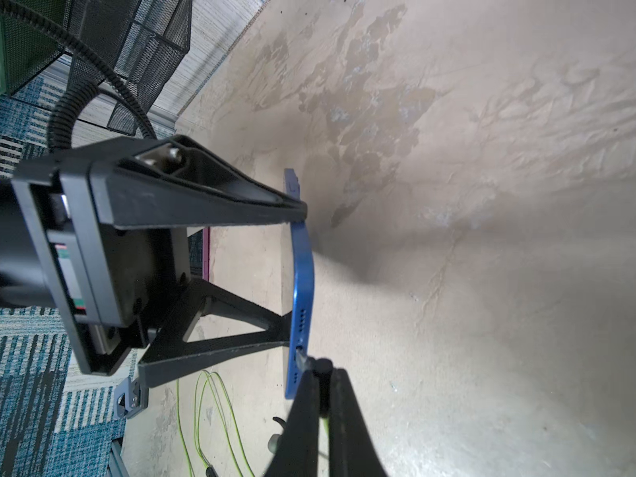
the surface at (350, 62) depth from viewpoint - 245 mm.
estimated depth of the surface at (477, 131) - 154 mm.
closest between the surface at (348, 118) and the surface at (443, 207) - The surface at (443, 207).
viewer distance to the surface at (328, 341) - 211 mm.
